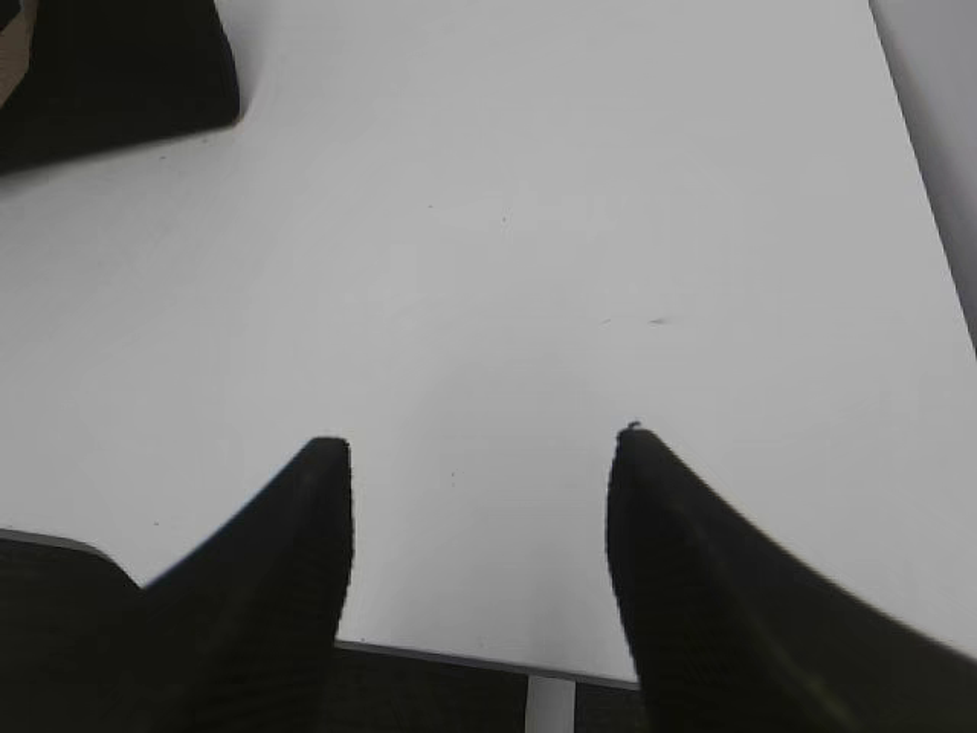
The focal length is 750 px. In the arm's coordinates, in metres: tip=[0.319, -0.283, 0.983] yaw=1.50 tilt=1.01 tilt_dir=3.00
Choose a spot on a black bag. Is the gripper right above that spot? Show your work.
Black bag: at (107, 63)
Where the gripper would land: (425, 693)
Error right in the image ≈ -0.167 m
Error up in the image ≈ 0.281 m
Image right, in the arm's axes = (cos(yaw), sin(yaw)) = (cos(1.50), sin(1.50)) = (0.071, 0.997)
Image up, in the arm's axes = (-sin(yaw), cos(yaw)) = (-0.997, 0.071)
Move = error right · image right + error up · image up = -0.167 · (0.071, 0.997) + 0.281 · (-0.997, 0.071) = (-0.292, -0.147) m
Target = tip + move = (0.319, -0.283) + (-0.292, -0.147) = (0.027, -0.430) m
Length of the move = √((-0.292)² + (-0.147)²) = 0.327 m
Lined up (within 0.02 m)? 0.327 ≥ 0.02, so no
